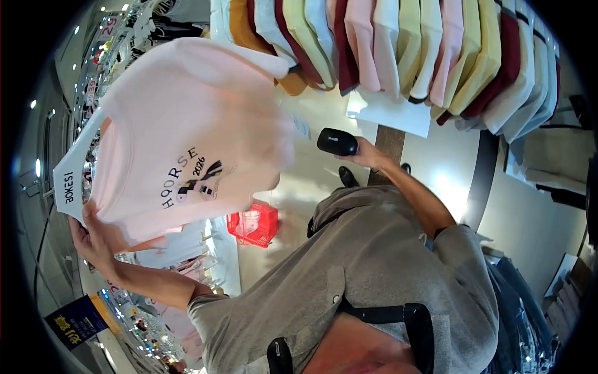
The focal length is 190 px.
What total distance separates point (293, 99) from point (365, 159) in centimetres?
139.3

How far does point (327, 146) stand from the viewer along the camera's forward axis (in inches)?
18.08

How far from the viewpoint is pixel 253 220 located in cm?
185.9

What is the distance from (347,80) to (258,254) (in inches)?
83.71

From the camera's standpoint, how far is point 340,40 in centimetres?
23.8

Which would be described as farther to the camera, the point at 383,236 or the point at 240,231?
the point at 240,231

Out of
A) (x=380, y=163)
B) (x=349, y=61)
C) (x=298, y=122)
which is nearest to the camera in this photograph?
(x=349, y=61)

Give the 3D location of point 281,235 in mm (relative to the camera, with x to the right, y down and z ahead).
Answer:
(-279, 347, 1912)

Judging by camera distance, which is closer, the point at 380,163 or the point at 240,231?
the point at 380,163

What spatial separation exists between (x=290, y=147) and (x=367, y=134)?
3.306 ft

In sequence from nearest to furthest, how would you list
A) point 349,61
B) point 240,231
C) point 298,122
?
point 349,61 → point 298,122 → point 240,231

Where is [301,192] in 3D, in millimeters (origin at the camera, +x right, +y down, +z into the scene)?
(-61, -74, 1691)

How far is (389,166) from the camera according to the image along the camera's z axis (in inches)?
16.63

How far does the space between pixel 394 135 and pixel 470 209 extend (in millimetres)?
903

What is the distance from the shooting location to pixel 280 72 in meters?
0.242

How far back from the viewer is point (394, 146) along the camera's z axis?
1273 mm

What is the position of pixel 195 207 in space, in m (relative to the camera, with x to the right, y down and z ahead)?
(-0.243, 0.013, 0.357)

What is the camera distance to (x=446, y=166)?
49.74 inches

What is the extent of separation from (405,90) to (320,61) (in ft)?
0.615

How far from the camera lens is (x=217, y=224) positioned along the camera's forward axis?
2347 millimetres

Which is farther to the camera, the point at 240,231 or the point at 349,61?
the point at 240,231

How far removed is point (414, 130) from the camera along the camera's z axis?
1.136 meters

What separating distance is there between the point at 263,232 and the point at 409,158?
4.931 ft
